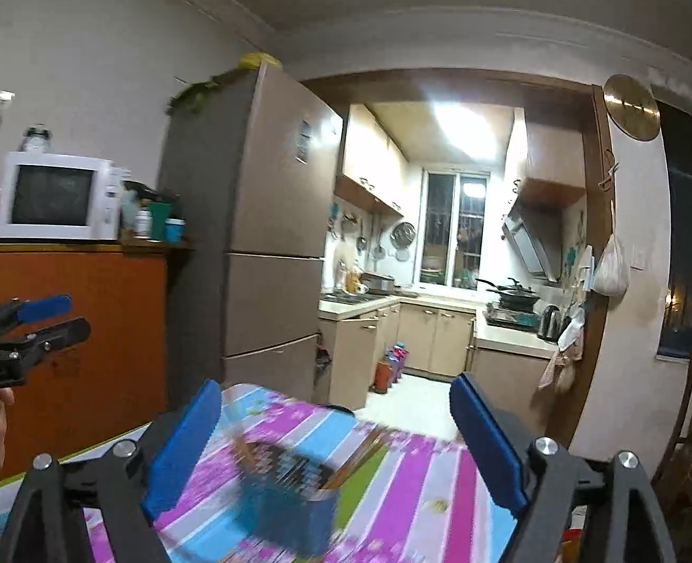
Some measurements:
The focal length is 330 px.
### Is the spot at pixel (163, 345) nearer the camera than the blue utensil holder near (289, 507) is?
no

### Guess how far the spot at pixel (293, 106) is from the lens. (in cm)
I'd say 111.3 centimetres.

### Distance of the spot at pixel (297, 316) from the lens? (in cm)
Estimated at 134.5 centimetres.

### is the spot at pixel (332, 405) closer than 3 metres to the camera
yes

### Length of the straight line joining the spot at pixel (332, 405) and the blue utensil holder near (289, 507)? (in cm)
About 159.1 centimetres apart.

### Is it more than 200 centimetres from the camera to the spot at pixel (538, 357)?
no

